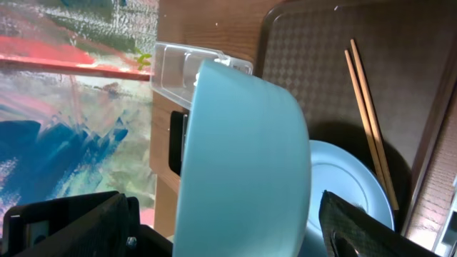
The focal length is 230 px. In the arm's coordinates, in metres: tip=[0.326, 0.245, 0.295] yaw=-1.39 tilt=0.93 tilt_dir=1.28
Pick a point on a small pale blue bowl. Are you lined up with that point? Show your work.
Small pale blue bowl: at (230, 203)
Where the gripper would land if lowered vertically: (412, 147)
Offset right in the picture ≈ 0.014 m (as if seen from straight overhead; perspective puts the point's pixel left of the landing spot)
Offset up in the picture ≈ 0.010 m (as if seen from straight overhead; perspective puts the point's pixel below the landing spot)
Picture right, in the arm's axes = (cos(yaw), sin(yaw)) = (cos(-1.39), sin(-1.39)) = (0.180, -0.984)
Picture up, in the arm's axes = (-sin(yaw), cos(yaw)) = (0.984, 0.180)
Move = offset right · picture right + offset up · picture up = 0.014 · (0.180, -0.984) + 0.010 · (0.984, 0.180) = (0.012, -0.012) m
New position = tip + move = (0.326, 0.245) + (0.012, -0.012) = (0.338, 0.233) m
Distance to move = √(0.012² + (-0.012)²) = 0.017 m
Lined up (within 0.02 m)? 0.017 < 0.02, so yes
